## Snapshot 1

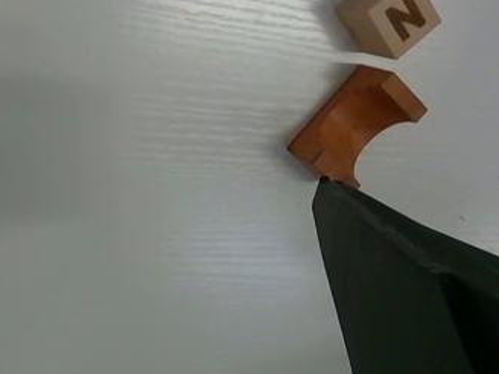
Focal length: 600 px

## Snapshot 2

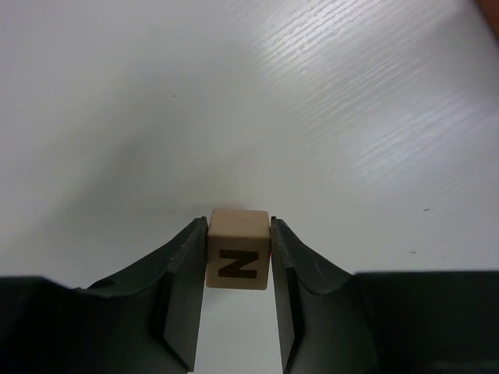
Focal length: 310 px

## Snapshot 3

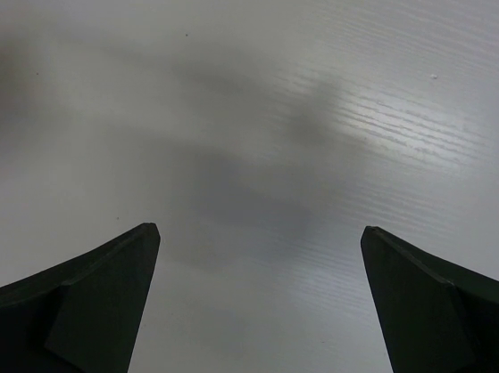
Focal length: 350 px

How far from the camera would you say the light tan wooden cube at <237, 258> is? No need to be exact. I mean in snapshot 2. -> approx. 6 in
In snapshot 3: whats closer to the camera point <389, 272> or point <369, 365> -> point <389, 272>
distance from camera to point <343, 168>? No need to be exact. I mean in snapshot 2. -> approx. 7 in
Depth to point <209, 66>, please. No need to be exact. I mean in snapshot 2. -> approx. 7 in
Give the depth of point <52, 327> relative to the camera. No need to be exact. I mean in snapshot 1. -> approx. 12 in
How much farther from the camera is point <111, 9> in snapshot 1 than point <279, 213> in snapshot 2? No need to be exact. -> 3 in
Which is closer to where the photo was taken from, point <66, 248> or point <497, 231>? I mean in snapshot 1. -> point <66, 248>
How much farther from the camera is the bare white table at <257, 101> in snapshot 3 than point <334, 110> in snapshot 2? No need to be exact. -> 2 in
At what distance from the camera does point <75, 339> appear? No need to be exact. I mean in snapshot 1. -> approx. 12 in
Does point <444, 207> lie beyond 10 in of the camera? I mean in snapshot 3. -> no
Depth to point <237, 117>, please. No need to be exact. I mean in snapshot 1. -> approx. 12 in
